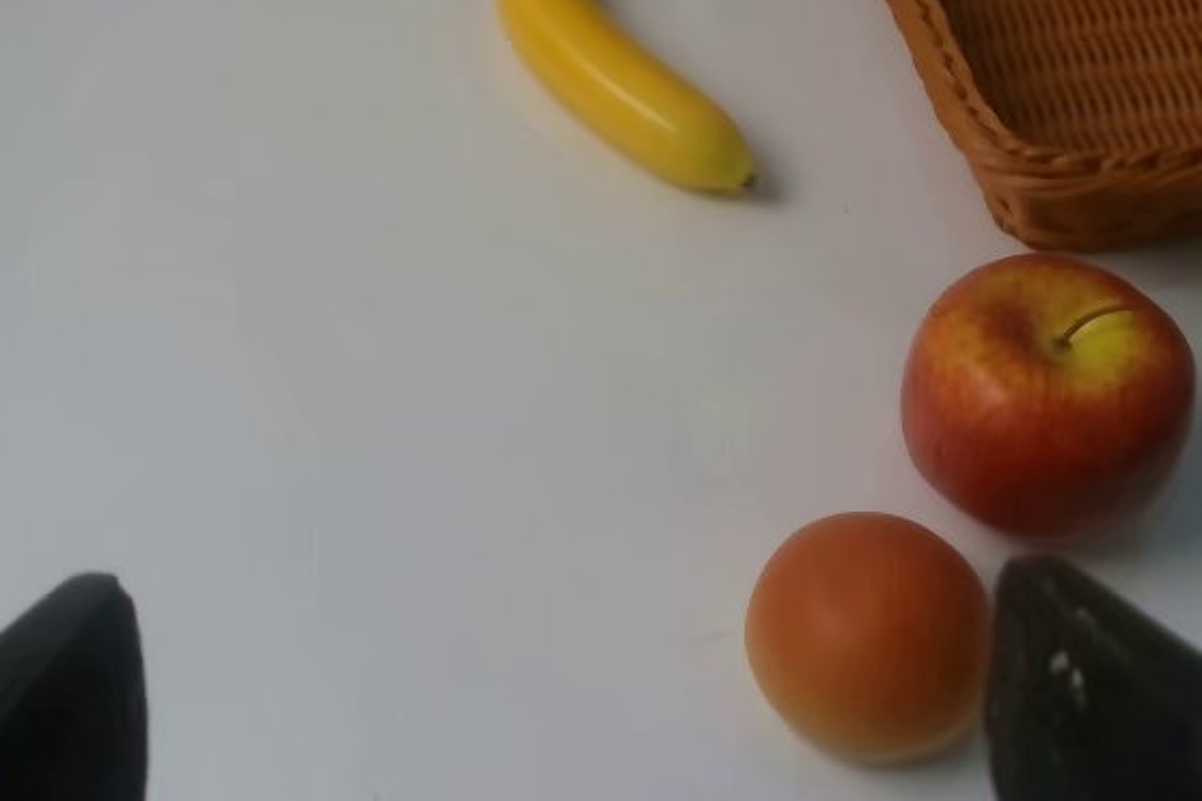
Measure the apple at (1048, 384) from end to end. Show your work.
Actual span ≈ 8.1 cm
Edge pixels: (964, 511), (1118, 279)
Span in pixels = sqrt((1118 - 964)^2 + (511 - 279)^2) = 278 px
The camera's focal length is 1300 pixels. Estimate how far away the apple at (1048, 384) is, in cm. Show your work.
Depth = focal length * actual span / span in pixels = 1300 * 8.1 / 278 = 37.9 cm
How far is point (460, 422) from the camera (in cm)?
44.6
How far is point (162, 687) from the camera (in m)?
0.393
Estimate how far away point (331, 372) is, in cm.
46.2
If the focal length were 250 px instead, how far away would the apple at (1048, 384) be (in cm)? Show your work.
Depth = focal length * actual span / span in pixels = 250 * 8.1 / 278 = 7.3 cm
